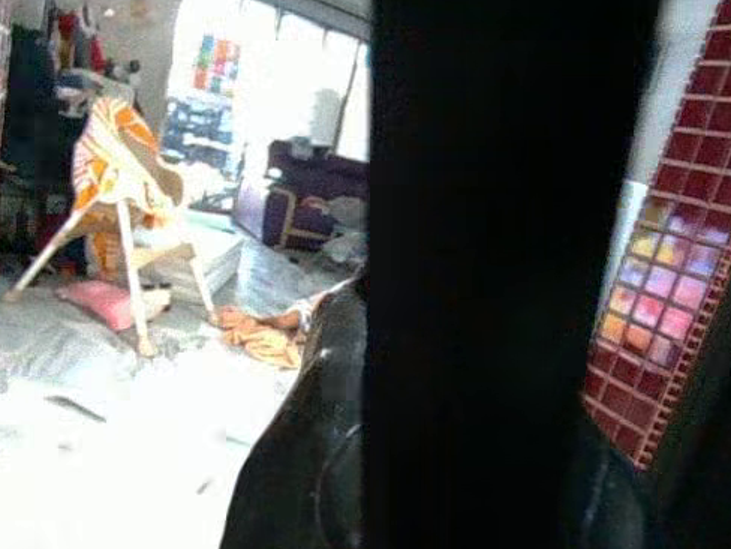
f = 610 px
### Can you tell how far the point at (423, 108) is from the camera? [meters]
0.055

### How much is the distance from the point at (704, 396) to the point at (495, 432)? [meters]
1.001

### distance from camera to the point at (495, 432)? [meters]
0.060

### Does the point at (412, 224) sit beyond the 0.1 m mark from the camera? Write 1 for yes and 0 for no.
0

### In terms of depth, which comes first from the camera: the point at (682, 122) or the point at (511, 357)?
point at (511, 357)

### What's the depth to the point at (704, 396)? [meters]
0.907

### distance camera the point at (674, 135)
[meters]
1.040

